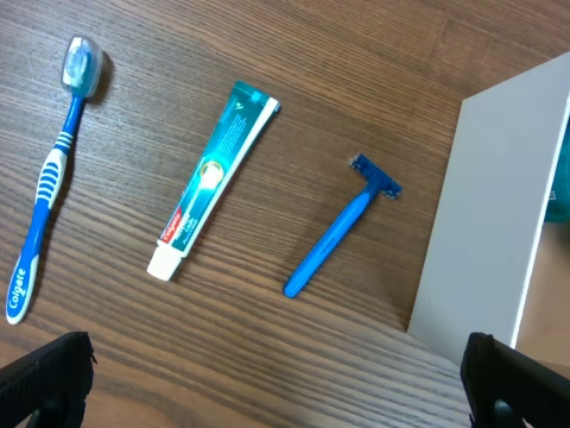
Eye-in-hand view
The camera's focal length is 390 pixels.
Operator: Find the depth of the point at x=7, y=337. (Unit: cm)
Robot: 24.6
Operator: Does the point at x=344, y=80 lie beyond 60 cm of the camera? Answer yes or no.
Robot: no
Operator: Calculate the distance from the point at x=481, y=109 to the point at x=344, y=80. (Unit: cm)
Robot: 9.7
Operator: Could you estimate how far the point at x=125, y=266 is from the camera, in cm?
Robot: 25.8
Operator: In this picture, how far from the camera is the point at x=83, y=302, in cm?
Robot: 25.4
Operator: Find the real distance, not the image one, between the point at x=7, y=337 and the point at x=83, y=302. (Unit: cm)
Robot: 5.2
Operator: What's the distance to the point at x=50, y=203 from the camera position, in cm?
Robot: 24.1
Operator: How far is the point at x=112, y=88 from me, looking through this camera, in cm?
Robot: 25.6
